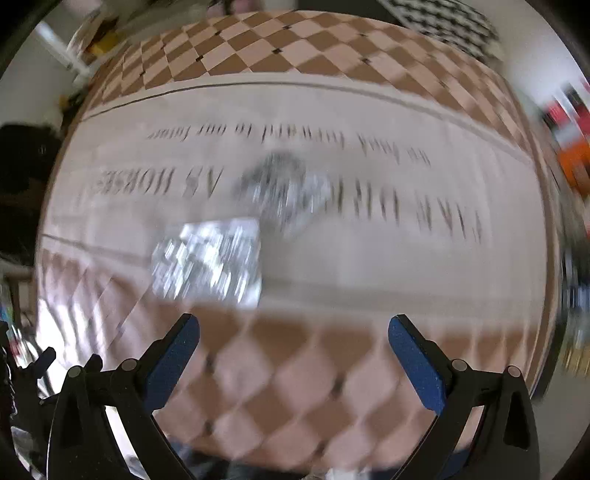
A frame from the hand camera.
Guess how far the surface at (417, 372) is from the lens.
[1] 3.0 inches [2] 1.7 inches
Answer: 1
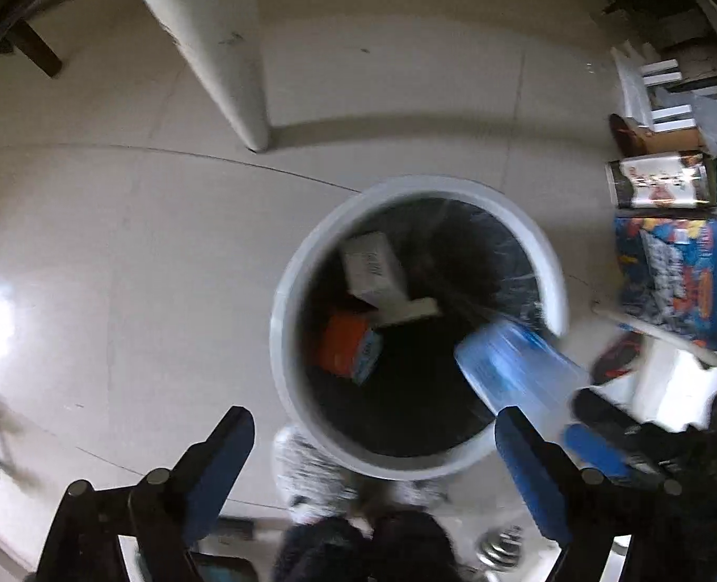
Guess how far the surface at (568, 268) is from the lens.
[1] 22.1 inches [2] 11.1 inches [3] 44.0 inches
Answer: 1
